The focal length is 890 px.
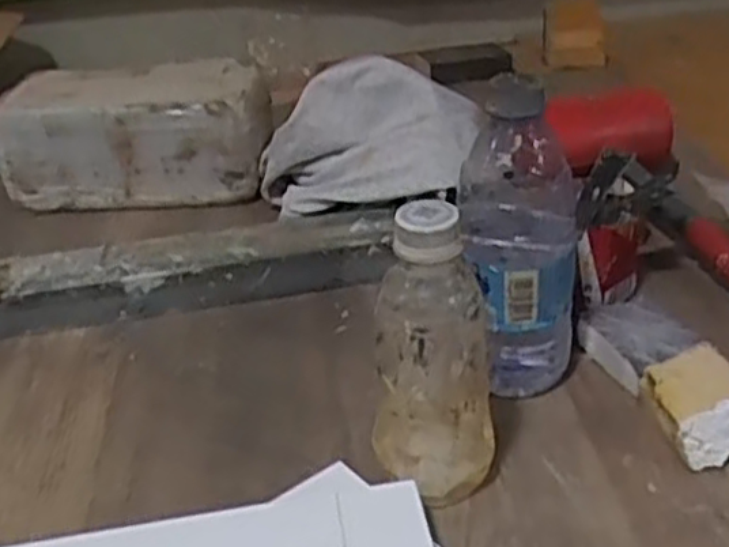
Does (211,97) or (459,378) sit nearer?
(459,378)

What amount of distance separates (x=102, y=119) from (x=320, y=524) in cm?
49.2

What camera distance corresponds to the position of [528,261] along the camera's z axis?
0.500 m

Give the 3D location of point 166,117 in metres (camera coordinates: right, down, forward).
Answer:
(-0.175, -0.138, 0.788)

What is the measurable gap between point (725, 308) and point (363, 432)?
0.280 metres

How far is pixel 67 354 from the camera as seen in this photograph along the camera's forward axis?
638mm

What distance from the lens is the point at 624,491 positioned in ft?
1.573

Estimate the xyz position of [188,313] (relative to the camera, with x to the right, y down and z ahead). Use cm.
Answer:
(-13.3, 3.0, 67.0)

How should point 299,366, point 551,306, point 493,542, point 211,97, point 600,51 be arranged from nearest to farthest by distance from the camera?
point 493,542
point 551,306
point 299,366
point 211,97
point 600,51

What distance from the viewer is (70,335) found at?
0.660 m

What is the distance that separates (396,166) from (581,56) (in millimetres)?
570

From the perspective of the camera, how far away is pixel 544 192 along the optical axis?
49.8 centimetres

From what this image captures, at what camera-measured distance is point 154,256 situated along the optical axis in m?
0.678

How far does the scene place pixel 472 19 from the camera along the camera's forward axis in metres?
1.328

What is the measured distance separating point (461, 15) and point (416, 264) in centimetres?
99.8

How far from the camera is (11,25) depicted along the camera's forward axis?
3.879 ft

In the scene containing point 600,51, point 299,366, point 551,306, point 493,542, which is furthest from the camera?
point 600,51

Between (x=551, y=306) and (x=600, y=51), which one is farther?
(x=600, y=51)

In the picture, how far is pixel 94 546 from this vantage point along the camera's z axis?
0.435 meters

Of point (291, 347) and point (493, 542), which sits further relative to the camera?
point (291, 347)

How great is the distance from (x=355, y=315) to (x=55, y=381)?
0.695 feet

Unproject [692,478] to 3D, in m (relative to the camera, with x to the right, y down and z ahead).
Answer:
(0.179, 0.112, 0.483)

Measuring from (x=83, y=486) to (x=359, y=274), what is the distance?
0.829ft
